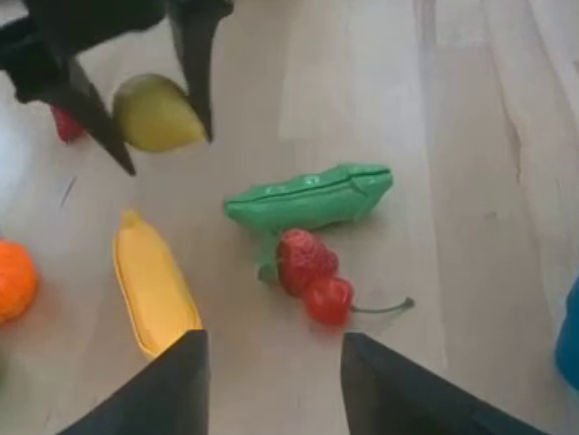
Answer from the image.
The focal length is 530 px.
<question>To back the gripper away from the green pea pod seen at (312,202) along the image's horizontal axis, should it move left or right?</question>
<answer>left</answer>
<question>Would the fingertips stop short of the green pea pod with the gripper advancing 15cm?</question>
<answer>yes</answer>
